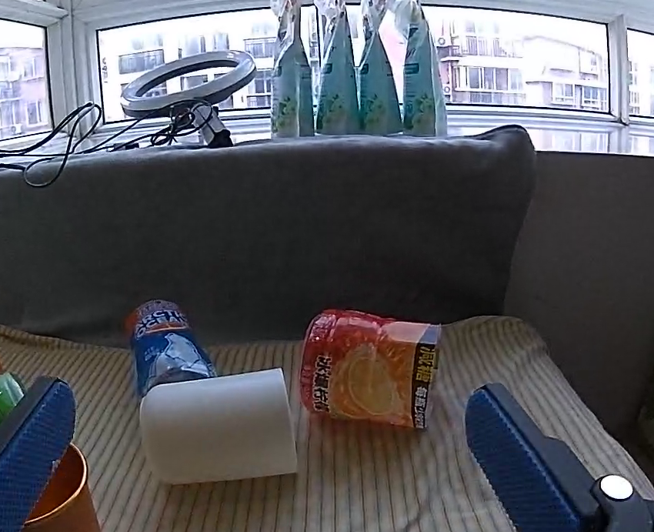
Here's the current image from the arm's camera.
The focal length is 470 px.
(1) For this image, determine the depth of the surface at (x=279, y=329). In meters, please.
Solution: About 0.532 m.
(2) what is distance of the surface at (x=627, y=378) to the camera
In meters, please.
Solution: Somewhere near 0.587 m.
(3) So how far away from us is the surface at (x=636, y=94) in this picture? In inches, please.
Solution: Close to 46.8 in.
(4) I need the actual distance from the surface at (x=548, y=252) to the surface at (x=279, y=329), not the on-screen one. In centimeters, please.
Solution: About 32.9 cm, straight-line.
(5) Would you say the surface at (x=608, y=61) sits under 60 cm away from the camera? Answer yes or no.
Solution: no
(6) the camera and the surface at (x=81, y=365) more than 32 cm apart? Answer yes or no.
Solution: yes
